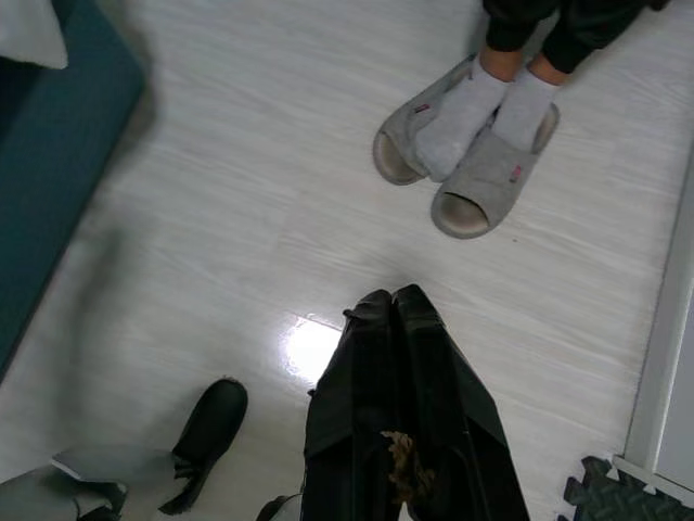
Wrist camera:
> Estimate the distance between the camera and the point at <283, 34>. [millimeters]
About 793 mm.
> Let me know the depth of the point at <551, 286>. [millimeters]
About 684 mm.
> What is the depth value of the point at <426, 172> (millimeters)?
About 714 mm.
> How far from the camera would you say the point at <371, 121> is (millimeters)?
About 741 mm.
